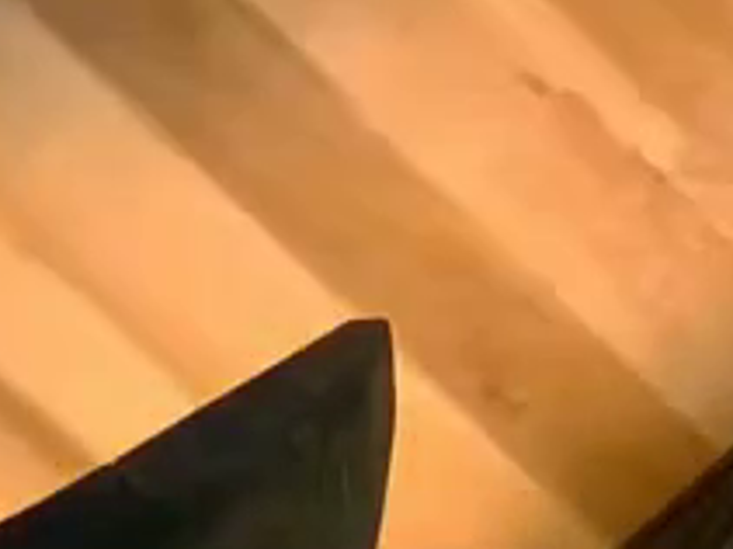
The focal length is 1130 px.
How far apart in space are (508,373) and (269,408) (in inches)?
8.84

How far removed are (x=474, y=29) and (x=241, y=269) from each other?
92mm

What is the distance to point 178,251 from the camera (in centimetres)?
32.2

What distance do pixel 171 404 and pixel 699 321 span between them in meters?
0.150

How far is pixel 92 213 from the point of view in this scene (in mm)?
325

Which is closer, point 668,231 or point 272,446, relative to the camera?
point 272,446

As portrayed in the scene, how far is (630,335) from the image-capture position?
29.5 cm

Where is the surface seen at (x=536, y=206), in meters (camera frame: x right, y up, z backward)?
(0.044, 0.017, -0.290)

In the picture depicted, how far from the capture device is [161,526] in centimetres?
7.1

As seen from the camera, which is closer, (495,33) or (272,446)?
(272,446)

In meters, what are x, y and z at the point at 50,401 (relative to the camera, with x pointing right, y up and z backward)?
(-0.086, -0.035, -0.349)

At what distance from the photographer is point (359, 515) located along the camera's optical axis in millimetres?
98

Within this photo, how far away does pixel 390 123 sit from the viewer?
0.293m

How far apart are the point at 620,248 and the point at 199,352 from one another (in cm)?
12.1

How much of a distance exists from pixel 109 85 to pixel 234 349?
0.257ft

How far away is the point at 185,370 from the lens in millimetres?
334

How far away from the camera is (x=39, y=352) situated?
1.130ft

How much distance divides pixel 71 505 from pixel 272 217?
238 mm

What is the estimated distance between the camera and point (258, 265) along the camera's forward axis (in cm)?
31.7

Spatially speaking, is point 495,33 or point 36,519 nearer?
point 36,519

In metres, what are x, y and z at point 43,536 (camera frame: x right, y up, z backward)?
(-0.018, -0.015, -0.071)
